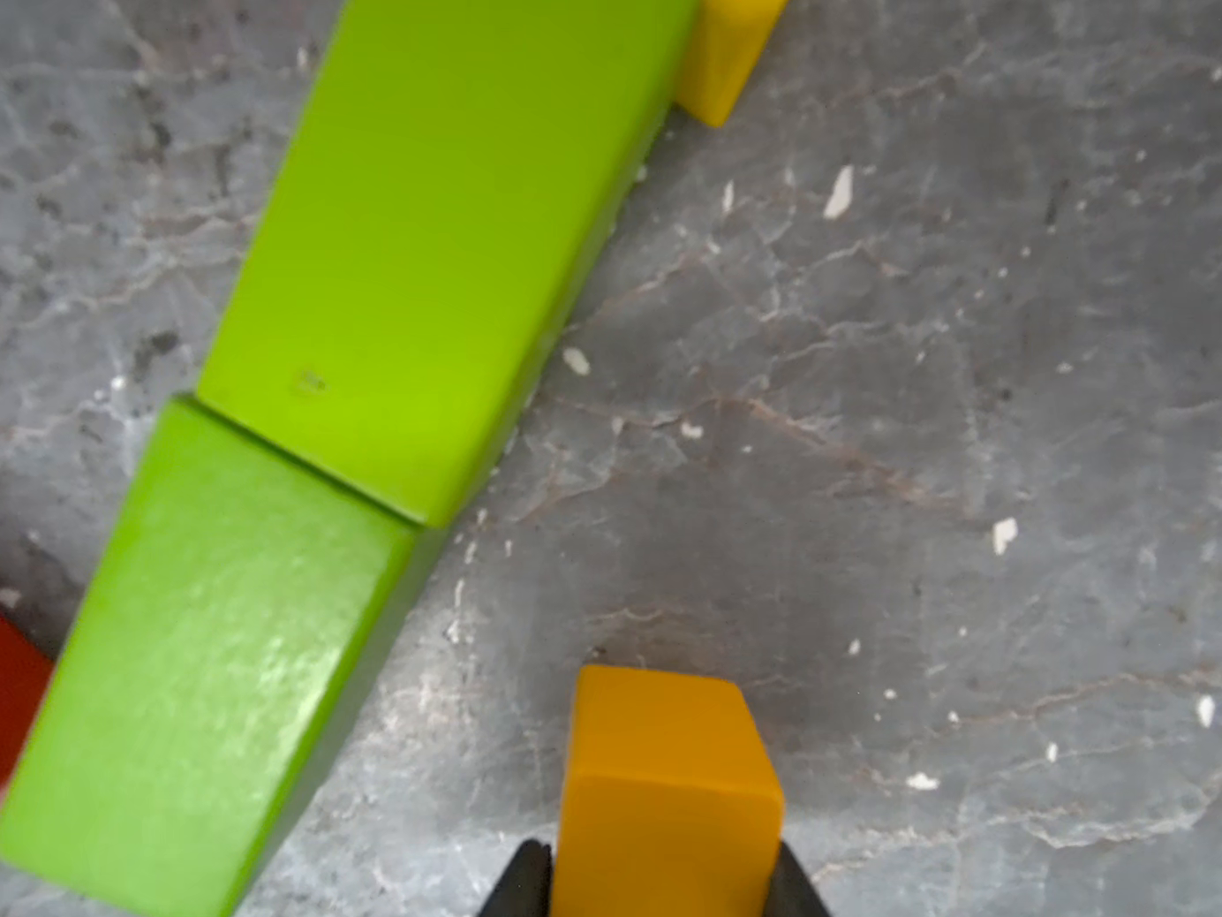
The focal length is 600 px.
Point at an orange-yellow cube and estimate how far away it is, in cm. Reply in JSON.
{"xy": [667, 756], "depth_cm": 8.2}
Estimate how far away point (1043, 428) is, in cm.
10.3
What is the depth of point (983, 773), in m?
0.117
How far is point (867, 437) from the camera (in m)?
0.100
